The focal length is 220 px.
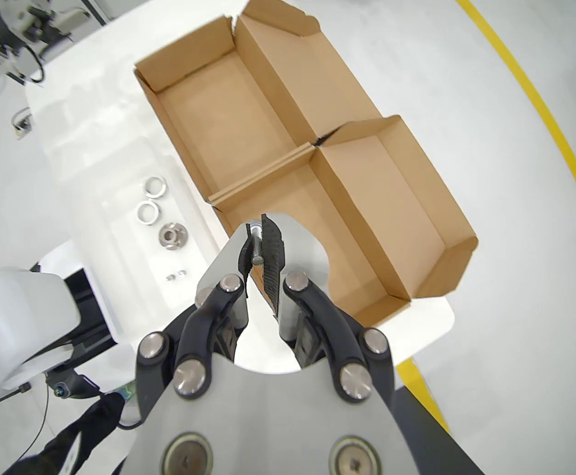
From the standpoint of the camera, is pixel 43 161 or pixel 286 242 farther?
pixel 43 161

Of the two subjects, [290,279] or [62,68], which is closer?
[290,279]

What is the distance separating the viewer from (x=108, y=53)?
0.447 meters

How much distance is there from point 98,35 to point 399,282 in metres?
0.865

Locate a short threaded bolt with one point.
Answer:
(256, 243)

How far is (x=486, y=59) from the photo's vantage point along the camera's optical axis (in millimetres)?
1169

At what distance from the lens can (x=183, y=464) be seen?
43 millimetres

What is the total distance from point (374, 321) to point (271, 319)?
0.613 ft

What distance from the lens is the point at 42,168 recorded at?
1.053 meters

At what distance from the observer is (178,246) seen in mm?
420

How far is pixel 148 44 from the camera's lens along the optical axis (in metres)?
0.451

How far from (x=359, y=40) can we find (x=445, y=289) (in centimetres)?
145.0

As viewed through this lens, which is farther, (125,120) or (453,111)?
(453,111)

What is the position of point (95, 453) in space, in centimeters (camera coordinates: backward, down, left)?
(-103.1, 116.5, 102.4)

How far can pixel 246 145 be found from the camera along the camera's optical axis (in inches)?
17.42

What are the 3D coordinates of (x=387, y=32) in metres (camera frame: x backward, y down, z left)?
(-1.171, -1.168, -0.572)

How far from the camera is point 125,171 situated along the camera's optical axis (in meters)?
0.432

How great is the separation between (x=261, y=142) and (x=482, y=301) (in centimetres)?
135.8
